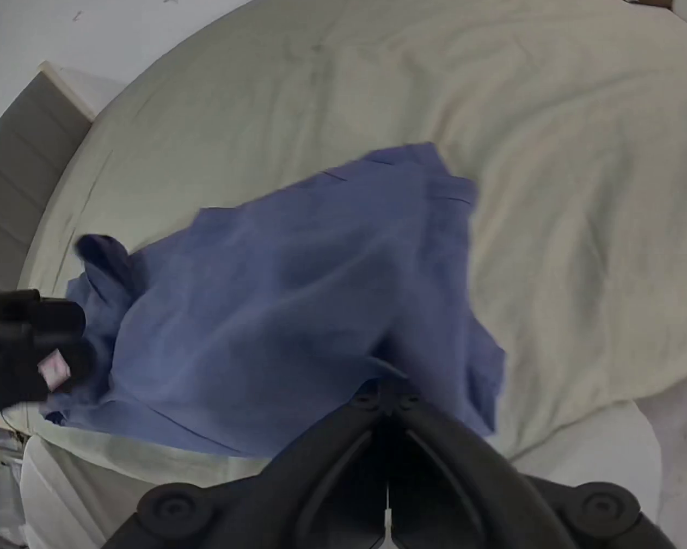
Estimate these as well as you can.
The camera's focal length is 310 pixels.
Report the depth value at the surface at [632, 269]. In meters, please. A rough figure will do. Around 0.12 meters.
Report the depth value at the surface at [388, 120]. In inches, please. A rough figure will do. Around 9 inches.
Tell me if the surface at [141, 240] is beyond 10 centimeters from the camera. Yes.
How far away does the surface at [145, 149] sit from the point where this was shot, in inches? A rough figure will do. Around 16 inches.
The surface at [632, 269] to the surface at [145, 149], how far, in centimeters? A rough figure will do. Around 58 centimeters.
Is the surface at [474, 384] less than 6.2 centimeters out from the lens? No.
